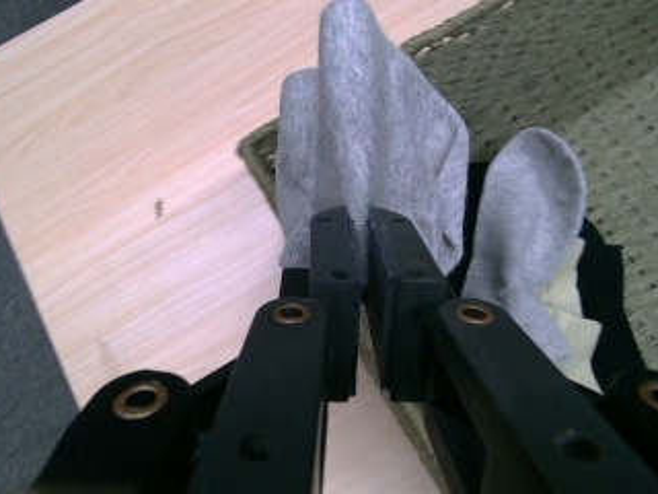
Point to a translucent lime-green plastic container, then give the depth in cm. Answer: No translucent lime-green plastic container in view.
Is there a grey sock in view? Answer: Yes.
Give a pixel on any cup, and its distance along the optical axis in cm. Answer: Not found.
